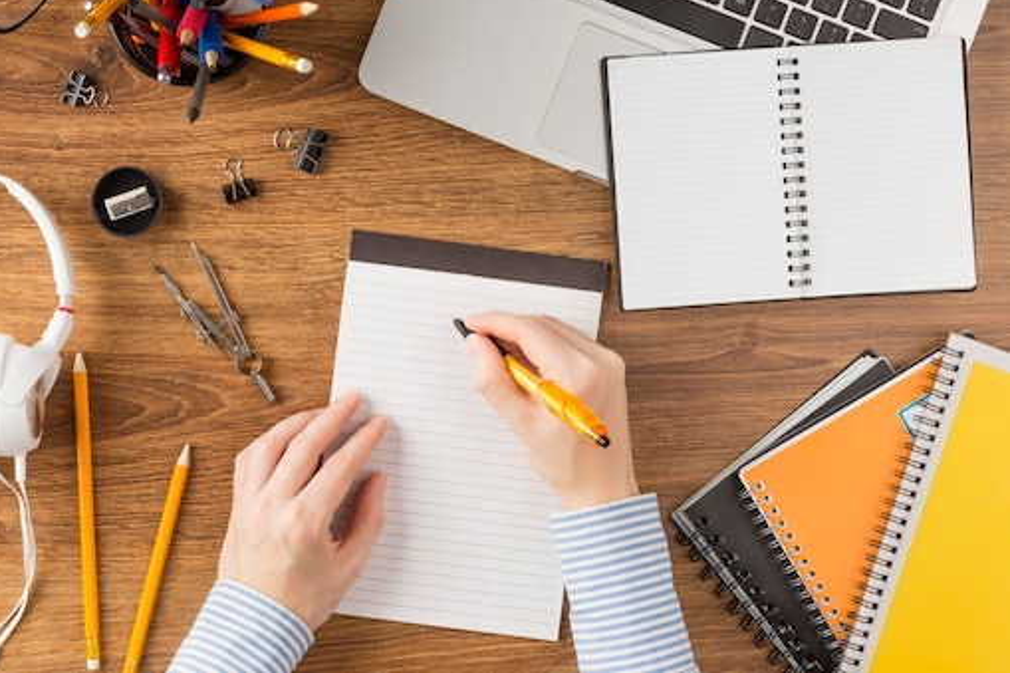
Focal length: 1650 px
Would a ruler show the notepad near (451,433) as wider than 35 cm? Yes or no? no
Would a ruler show the spiral binding coil near (794,173) as wider than 3 cm? Yes or no? no
How long is the notepad near (451,433), measured along its longest visible side? 22.9 cm
how big is the spiral notebook near (790,173) lengthwise 21.2 cm
What length does the spiral binding coil near (794,173) have? 13.5 cm
